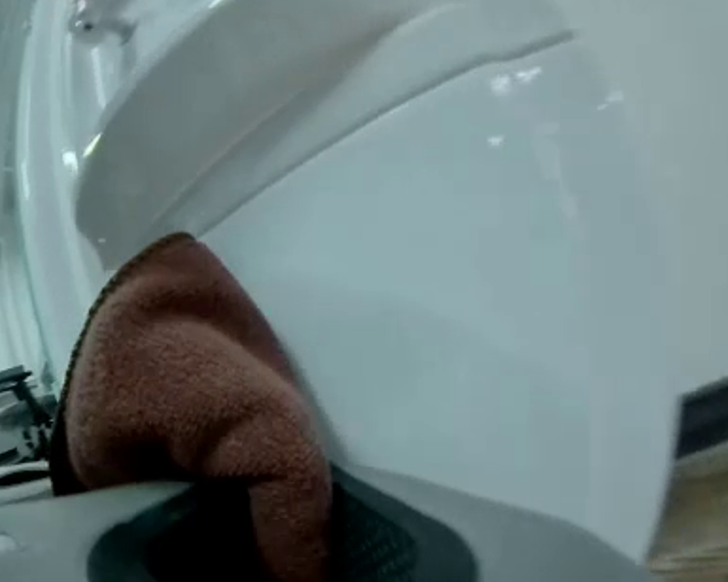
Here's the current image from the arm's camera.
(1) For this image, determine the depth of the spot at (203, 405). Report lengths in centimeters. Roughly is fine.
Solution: Approximately 7 cm.
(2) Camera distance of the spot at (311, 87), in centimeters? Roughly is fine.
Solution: About 8 cm.
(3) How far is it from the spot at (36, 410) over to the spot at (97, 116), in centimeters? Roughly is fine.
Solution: The distance is about 198 cm.
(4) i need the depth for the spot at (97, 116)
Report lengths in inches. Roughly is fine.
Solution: 6 in from the camera.
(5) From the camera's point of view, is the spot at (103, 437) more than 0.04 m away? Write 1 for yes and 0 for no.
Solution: 1
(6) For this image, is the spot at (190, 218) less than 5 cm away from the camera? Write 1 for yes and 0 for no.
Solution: 0
